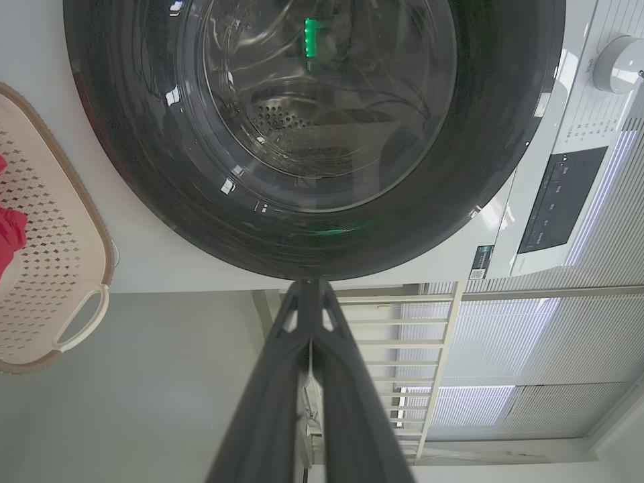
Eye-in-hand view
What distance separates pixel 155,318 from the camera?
842 mm
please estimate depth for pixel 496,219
476 mm
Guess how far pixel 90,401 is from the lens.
594 mm
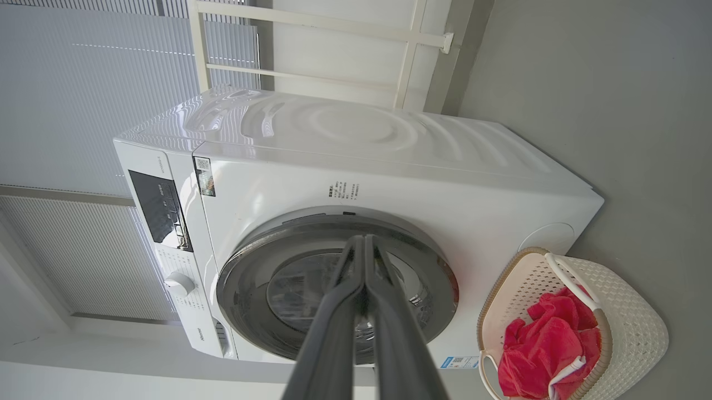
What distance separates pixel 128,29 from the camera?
1088 mm
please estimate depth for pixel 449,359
748 mm
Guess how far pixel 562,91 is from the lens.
627 mm
